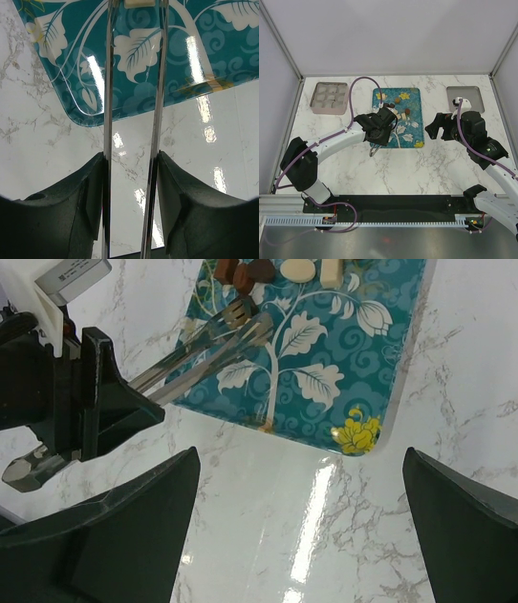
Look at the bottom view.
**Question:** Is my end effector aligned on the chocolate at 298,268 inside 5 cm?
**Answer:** no

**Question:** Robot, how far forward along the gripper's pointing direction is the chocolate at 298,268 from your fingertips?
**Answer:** 290 mm

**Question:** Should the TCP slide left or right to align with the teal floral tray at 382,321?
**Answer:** right

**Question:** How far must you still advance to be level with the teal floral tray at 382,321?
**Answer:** 223 mm

